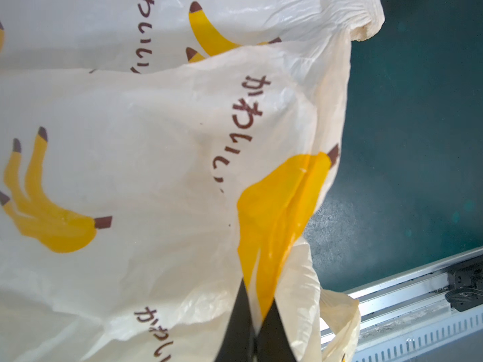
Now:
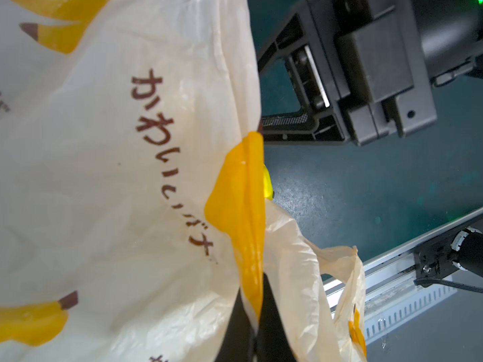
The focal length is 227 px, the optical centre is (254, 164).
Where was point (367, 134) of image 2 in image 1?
moved
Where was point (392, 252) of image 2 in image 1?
[423, 269]
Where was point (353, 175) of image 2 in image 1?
[384, 185]
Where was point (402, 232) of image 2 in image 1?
[435, 249]
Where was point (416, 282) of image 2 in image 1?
[450, 304]
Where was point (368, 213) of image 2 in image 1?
[398, 225]
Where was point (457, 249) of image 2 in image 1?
out of view
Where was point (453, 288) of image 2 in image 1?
out of view
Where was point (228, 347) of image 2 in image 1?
on the gripper
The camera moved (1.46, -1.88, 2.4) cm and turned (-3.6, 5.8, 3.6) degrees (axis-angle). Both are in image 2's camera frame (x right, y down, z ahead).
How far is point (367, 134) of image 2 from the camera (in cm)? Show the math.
Same point in image 1: it moved, so can't triangulate
Depth by eye ≈ 10.6 cm
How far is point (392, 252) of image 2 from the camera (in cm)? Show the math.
Same point in image 1: (423, 269)
Lens distortion: small, but non-square pixels can throw off triangulation
Depth by eye ≈ 36.3 cm
